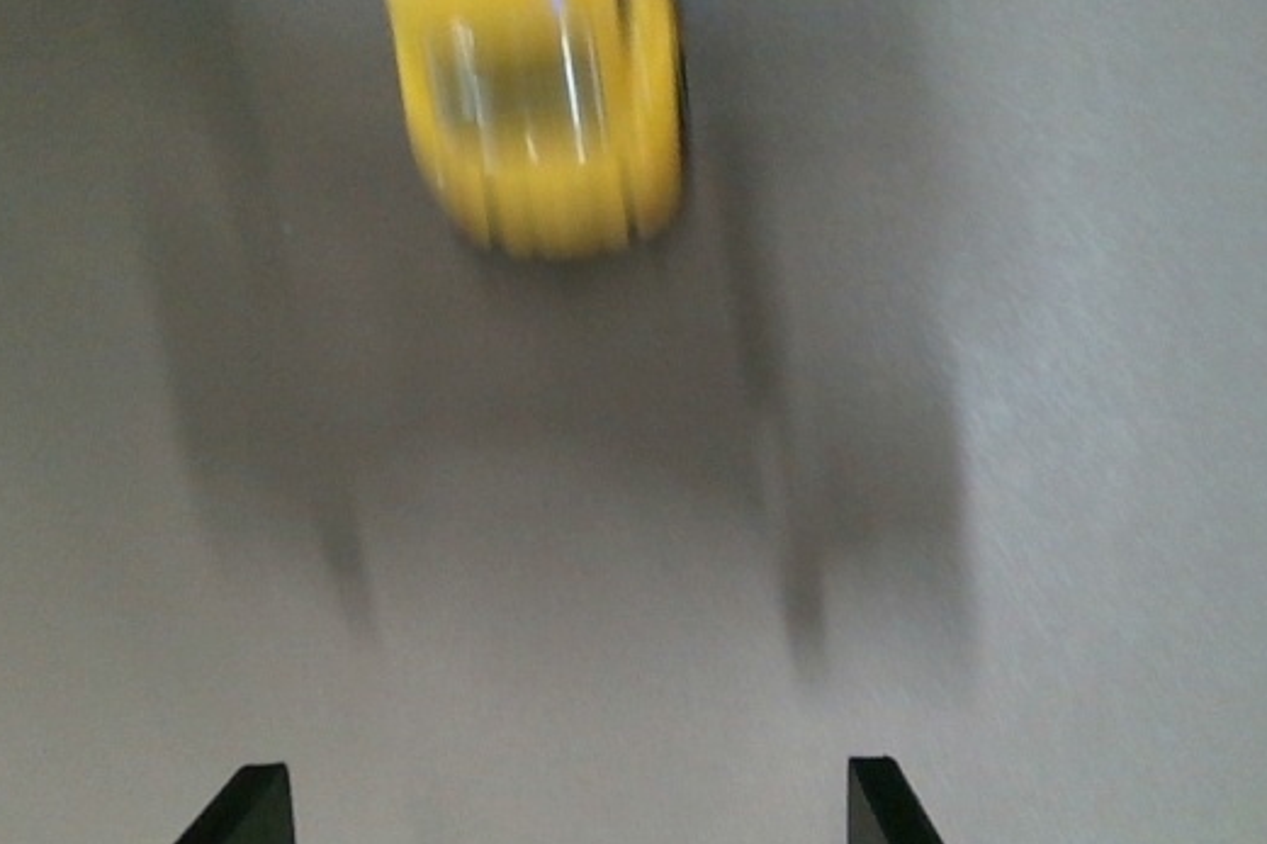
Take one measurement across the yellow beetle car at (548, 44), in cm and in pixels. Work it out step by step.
Real size ≈ 4.4 cm
Opposite edges: (398, 53), (677, 38)
Apparent size = √((677 − 398)² + (53 − 38)²) = 279 px
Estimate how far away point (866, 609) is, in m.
0.186
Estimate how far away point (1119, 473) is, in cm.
17.2
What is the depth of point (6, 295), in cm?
20.0
